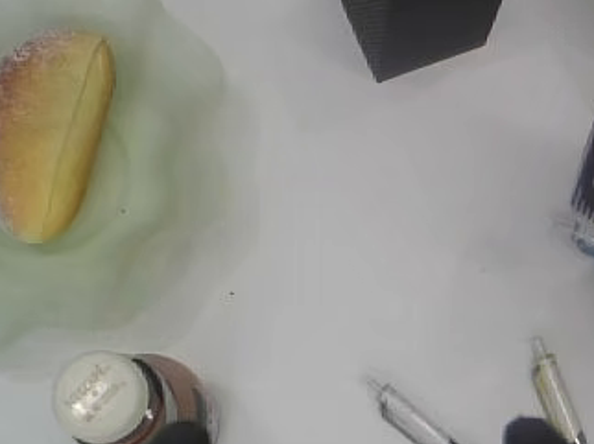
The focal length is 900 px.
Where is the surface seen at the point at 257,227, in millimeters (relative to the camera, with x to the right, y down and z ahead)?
(-22, 3, 513)

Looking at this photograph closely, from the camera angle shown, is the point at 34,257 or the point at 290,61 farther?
the point at 290,61

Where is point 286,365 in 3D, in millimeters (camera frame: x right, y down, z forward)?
(-5, 78, 489)

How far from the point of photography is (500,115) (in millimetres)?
531

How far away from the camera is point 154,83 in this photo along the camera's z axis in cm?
51.5

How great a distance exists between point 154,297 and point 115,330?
0.03m

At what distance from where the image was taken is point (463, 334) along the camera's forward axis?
1.613ft

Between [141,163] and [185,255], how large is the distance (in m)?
0.06

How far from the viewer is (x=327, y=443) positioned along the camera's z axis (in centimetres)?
47.6

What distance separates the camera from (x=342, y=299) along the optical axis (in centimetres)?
49.9

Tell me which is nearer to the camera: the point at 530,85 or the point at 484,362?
the point at 484,362

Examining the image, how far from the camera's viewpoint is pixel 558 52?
21.39 inches

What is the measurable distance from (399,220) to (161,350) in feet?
0.49

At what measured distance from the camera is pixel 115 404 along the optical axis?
1.055ft

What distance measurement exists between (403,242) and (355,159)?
0.186 ft

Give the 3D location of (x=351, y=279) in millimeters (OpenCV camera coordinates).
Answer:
(30, 32, 503)

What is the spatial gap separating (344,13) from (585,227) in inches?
7.56

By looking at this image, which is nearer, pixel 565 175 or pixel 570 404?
pixel 570 404

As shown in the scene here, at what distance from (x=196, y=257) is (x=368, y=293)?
0.321 feet

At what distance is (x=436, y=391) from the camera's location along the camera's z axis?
48.3 centimetres

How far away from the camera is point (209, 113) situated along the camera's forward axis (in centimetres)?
49.3
